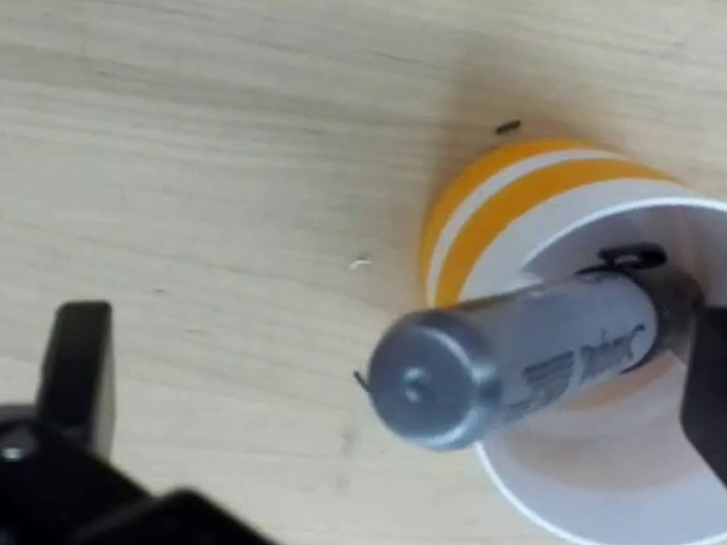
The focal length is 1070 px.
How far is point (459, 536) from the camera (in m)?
0.305
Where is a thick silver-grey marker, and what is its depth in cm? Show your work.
Position in the image: (555, 346)
Opposite edges: (515, 292), (543, 411)
Apparent span = √((543 − 515)² + (411 − 292)²) = 122 px
True span ≈ 1.9 cm
Depth = focal length × true span ÷ apparent span = 1070 × 1.9 ÷ 122 = 16.7 cm
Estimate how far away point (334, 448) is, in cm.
29.9
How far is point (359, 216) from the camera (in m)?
0.282
